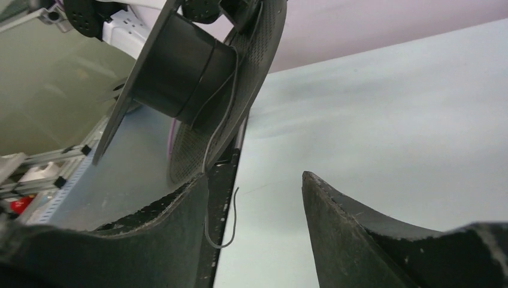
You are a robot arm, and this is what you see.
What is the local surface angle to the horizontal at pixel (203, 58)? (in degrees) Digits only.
65

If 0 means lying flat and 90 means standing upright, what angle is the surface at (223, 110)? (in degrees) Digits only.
37

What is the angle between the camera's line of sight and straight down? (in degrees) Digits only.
50

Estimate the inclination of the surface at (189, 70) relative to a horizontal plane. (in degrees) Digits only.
77

